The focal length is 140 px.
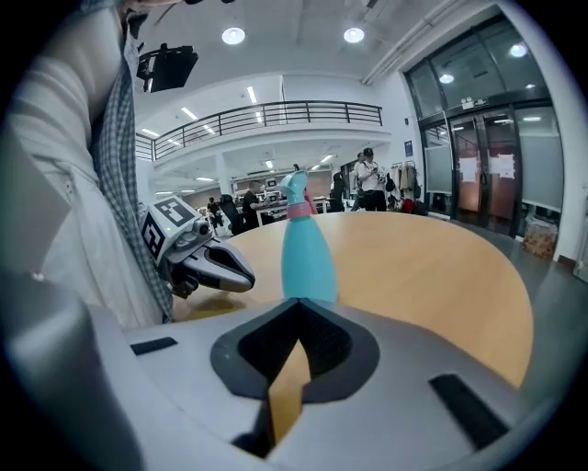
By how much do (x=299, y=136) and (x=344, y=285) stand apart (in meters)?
4.106

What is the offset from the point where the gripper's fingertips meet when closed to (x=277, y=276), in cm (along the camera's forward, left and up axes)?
(16.1, 3.2, -3.3)

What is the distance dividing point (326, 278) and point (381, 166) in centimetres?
533.0

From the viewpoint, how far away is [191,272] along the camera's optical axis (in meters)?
0.159

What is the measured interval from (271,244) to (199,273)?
295 mm

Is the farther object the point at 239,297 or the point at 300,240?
the point at 239,297

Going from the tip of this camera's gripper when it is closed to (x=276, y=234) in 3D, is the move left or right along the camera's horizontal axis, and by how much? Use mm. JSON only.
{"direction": "left", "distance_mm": 80}

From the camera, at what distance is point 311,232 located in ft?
0.459

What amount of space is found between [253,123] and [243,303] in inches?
178.71

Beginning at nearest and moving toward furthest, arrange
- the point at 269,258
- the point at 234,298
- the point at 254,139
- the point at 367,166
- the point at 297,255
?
the point at 297,255, the point at 234,298, the point at 269,258, the point at 367,166, the point at 254,139

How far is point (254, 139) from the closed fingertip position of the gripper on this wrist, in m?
4.192

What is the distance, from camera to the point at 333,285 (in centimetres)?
14.7

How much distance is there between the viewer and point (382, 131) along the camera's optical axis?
3268 millimetres

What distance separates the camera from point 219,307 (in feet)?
0.638

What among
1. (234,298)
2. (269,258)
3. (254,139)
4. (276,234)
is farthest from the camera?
(254,139)

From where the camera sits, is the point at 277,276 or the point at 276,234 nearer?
the point at 277,276

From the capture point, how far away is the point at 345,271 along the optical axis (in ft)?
0.795

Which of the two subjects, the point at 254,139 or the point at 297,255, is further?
the point at 254,139

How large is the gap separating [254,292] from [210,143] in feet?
14.496

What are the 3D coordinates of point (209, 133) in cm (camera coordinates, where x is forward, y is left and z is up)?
(315.2, 258.9, 289.8)

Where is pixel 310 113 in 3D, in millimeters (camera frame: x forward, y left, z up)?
(3293, -390, 3454)

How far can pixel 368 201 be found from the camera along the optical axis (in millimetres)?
2294

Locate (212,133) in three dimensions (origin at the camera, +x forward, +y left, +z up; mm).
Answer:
(3168, 2468, 2881)

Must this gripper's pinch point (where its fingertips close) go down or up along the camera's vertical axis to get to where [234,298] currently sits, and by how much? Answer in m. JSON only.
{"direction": "down", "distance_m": 0.061}

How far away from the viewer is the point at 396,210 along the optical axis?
2933mm

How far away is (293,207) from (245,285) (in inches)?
5.08

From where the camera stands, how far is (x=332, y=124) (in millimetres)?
3194
